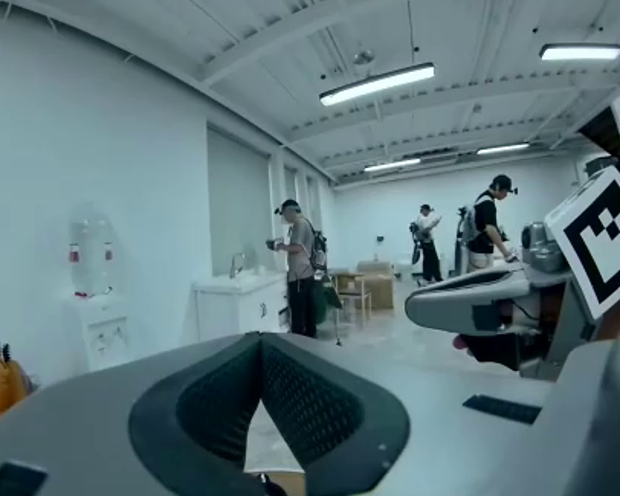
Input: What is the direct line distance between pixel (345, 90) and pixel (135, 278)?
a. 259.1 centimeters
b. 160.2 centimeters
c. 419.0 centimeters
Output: a.
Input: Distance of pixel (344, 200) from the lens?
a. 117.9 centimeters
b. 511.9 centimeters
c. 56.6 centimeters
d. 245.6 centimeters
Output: b.
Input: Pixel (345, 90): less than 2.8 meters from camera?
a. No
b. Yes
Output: b.
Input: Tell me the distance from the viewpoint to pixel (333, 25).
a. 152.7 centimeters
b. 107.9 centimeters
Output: a.
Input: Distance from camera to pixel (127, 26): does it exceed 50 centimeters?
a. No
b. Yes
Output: b.
